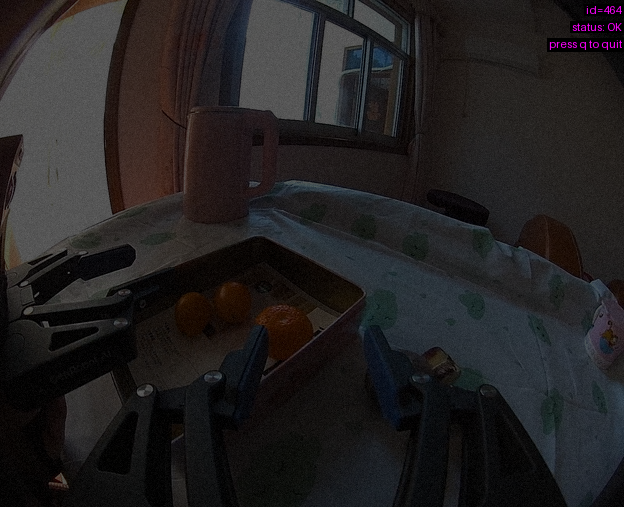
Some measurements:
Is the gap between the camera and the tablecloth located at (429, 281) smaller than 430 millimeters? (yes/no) yes
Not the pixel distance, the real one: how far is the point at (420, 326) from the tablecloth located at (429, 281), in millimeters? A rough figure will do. 99 millimeters
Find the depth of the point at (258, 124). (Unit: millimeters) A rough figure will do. 346 millimeters
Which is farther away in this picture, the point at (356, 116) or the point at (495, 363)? the point at (356, 116)
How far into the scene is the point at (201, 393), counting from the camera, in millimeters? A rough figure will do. 64 millimeters
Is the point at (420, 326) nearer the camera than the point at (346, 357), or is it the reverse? the point at (346, 357)
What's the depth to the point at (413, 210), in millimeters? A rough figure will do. 386 millimeters
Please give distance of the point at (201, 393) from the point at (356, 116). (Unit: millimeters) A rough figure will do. 1970 millimeters
